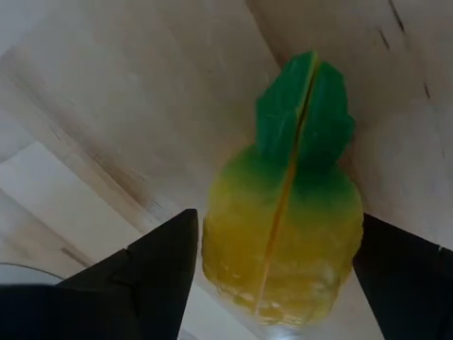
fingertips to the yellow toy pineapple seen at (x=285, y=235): 3 centimeters
